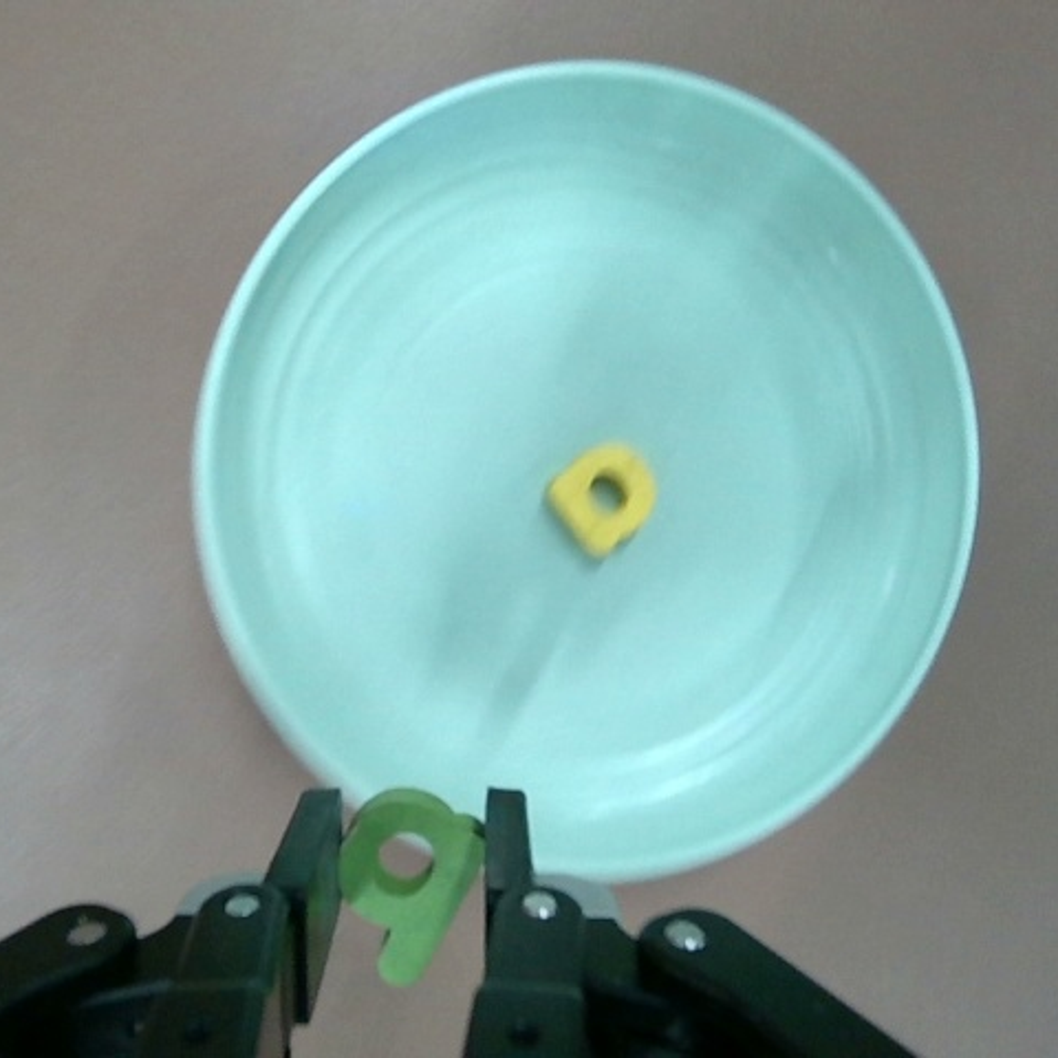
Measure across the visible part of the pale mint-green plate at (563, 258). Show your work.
True span ~ 19.9 cm
Opposite edges: (221, 326), (956, 594)
Span in pixels = sqrt((956 - 221)**2 + (594 - 326)**2) = 782 px
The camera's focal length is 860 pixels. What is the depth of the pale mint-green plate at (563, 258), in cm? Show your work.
Depth = focal length * true span / span in pixels = 860 * 19.9 / 782 = 21.9 cm
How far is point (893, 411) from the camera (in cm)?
23.3
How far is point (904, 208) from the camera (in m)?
0.24
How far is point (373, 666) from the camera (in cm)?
22.1
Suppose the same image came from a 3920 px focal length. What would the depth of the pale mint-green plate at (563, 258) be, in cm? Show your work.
Depth = focal length * true span / span in pixels = 3920 * 19.9 / 782 = 99.8 cm
